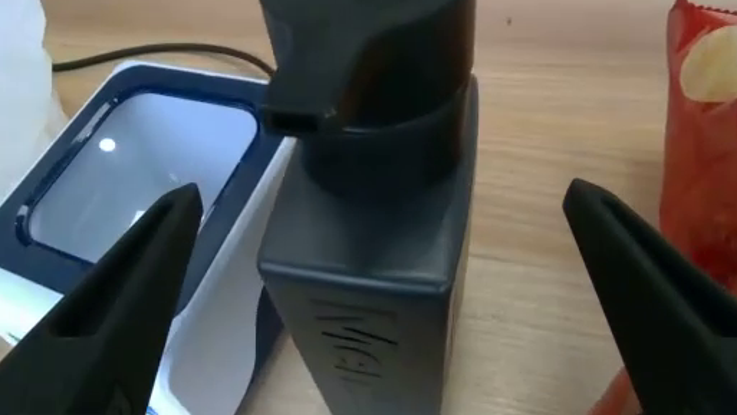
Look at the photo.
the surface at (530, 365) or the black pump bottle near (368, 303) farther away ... surface at (530, 365)
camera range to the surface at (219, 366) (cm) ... 15
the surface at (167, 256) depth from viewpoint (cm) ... 10
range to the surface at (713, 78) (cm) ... 16
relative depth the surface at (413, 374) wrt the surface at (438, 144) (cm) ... 3
